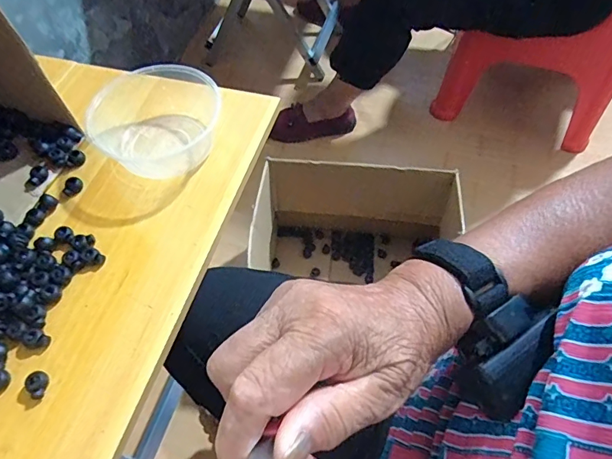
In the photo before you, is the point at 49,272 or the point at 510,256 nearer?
the point at 510,256

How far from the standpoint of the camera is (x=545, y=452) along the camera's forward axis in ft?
0.638

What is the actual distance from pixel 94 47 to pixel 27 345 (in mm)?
861

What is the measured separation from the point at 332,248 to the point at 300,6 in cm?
97.2

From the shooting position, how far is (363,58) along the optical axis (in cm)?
141.4

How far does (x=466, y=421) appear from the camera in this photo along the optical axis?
0.836 ft

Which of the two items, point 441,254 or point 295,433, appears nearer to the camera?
point 295,433

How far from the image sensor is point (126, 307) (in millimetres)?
426

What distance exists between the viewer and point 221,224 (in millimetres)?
467

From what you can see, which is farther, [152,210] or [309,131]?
[309,131]

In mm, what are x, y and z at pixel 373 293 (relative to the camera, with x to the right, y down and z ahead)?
(35, 33, 235)

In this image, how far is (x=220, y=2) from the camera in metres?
1.539

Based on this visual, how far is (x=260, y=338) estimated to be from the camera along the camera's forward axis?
0.201 m

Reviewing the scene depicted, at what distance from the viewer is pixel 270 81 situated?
1.394 m

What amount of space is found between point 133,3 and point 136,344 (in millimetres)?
1024

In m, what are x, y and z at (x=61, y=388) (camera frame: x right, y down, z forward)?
(-0.208, 0.135, 0.384)

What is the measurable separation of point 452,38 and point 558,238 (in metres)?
1.210

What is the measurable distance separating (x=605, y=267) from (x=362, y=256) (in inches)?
30.46

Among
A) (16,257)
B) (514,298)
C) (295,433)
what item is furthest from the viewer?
(16,257)

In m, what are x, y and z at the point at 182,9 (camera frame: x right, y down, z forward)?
(-0.367, -0.652, 1.338)

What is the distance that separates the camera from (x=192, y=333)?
16.87 inches

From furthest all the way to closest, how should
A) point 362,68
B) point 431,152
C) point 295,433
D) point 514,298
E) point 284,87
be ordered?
point 362,68, point 284,87, point 431,152, point 514,298, point 295,433

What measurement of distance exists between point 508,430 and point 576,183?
0.525ft
